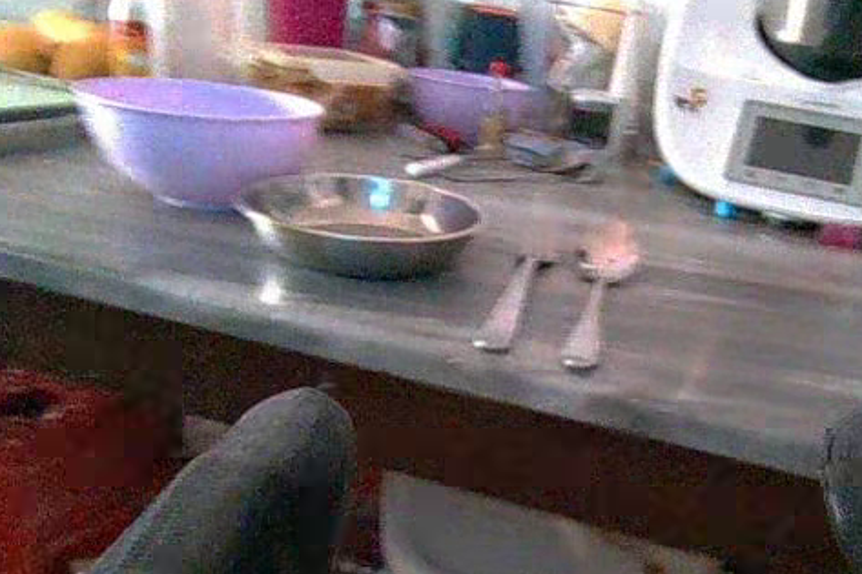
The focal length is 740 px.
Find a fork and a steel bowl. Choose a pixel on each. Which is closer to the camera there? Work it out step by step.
Fork: pixel (509, 301), depth ~ 41.4 cm
Steel bowl: pixel (359, 219), depth ~ 47.5 cm
Comparison: 41.4 < 47.5
Closer to the camera: fork
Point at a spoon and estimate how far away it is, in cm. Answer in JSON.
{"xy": [585, 332], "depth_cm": 38.8}
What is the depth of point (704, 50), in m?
0.685
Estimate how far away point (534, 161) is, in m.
0.795
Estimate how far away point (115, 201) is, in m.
0.472
